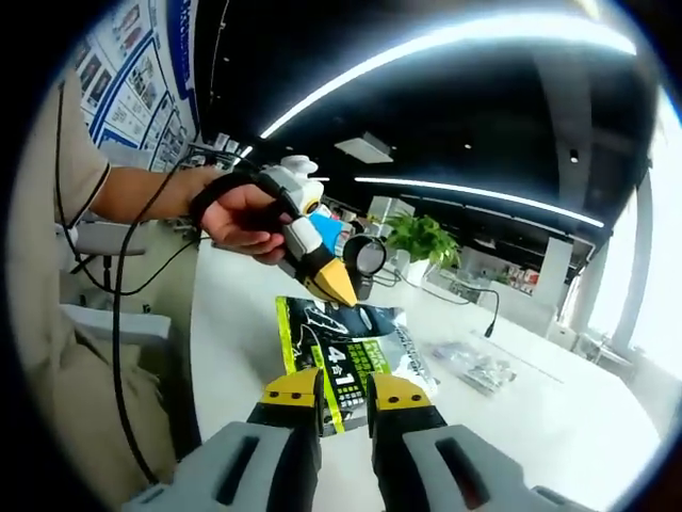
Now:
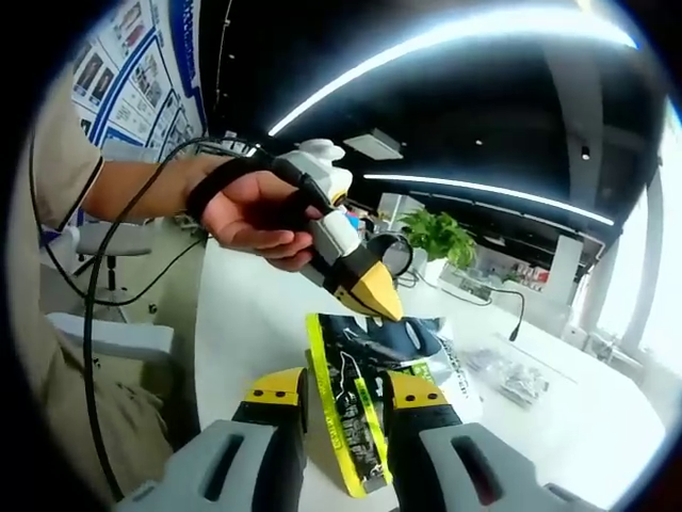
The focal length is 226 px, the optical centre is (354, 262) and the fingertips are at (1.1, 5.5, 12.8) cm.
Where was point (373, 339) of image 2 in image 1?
[329, 318]
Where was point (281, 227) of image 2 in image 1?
[261, 229]
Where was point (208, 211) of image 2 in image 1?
[205, 216]
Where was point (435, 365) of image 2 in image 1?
[386, 344]
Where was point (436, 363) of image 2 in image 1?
[387, 343]
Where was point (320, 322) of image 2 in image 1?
[286, 303]
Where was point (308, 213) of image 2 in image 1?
[282, 219]
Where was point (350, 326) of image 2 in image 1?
[309, 307]
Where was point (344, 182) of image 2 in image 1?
[316, 193]
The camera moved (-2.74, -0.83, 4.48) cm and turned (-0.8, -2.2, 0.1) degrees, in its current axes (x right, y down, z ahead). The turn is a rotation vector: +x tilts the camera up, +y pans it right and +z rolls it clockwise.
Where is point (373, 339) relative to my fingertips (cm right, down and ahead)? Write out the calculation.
Match in image 1: (329, 318)
Lens distortion: small
Corrected for the turn = (329, 318) rotated by (0.8, 2.2, -0.1) degrees = (338, 315)
Parallax in x = 338 - 373 = -35 px
Pixels from centre = 338 - 354 = -16 px
Depth = (focal length * move right - pixels from centre * move ahead) / parallax = (226 * (-2.74) - (-16) * 4.48) / (-35) = (-619.24 - (-71.68)) / (-35) = -547.56 / (-35) = 15.6 cm
Right of the camera ~ 1.4 cm
Down from the camera ~ 5.5 cm
Offset = (right, down, depth) - fingertips = (1.4, 5.5, 15.6) - (1.1, 5.5, 12.8) = (0.3, 0.0, 2.8) cm
Is that point where the fingertips would close? no
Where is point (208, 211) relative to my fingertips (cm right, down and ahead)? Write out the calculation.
Match in image 1: (205, 216)
Lens distortion: too large to triangulate
Depth ~ 16.1 cm
Right of the camera ~ -12.6 cm
Down from the camera ~ -4.4 cm
Offset = (right, down, depth) - fingertips = (-12.6, -4.4, 16.1) - (1.1, 5.5, 12.8) = (-13.7, -9.9, 3.3) cm
Is that point where the fingertips would close? no
